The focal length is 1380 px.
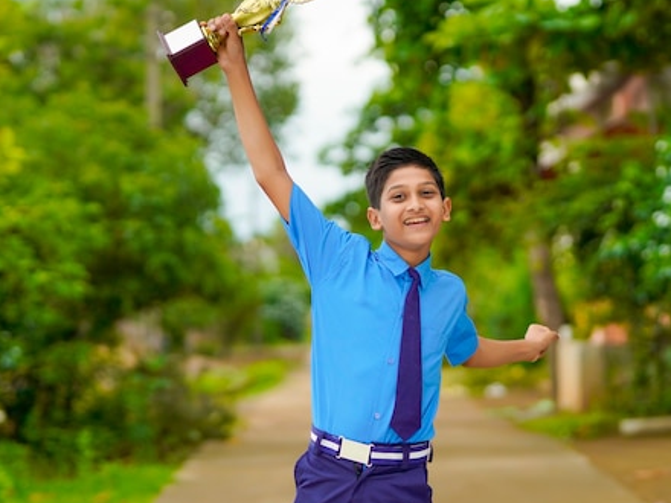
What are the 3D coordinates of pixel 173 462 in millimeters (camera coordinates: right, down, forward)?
(-1465, 1906, 12520)

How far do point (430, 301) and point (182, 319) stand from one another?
15.0 meters

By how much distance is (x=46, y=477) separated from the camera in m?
10.9

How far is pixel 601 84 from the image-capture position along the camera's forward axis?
23051mm

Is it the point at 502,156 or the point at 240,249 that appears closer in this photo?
the point at 502,156

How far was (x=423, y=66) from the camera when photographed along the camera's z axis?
13.8m

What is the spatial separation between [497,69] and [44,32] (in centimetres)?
1643

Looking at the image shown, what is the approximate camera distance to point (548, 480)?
34.2 feet

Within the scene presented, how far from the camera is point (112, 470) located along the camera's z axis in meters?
11.3

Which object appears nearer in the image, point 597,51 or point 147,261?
point 597,51

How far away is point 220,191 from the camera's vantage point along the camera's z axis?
1764cm

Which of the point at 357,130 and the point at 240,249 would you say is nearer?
the point at 357,130

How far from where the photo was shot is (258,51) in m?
34.8

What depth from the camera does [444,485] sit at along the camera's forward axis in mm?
10285

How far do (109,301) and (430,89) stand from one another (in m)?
4.21

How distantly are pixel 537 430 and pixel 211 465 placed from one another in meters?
4.85

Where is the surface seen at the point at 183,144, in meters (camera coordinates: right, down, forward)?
(-2.06, -1.46, 18.77)

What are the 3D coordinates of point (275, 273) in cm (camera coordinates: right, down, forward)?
(-239, 88, 5490)

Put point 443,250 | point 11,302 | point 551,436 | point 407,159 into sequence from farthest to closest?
point 443,250
point 551,436
point 11,302
point 407,159

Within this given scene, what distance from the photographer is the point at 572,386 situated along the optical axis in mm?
17275

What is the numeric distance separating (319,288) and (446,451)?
9445 mm

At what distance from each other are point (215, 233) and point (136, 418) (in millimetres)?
5049

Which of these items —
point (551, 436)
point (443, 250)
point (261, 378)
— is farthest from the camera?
point (261, 378)
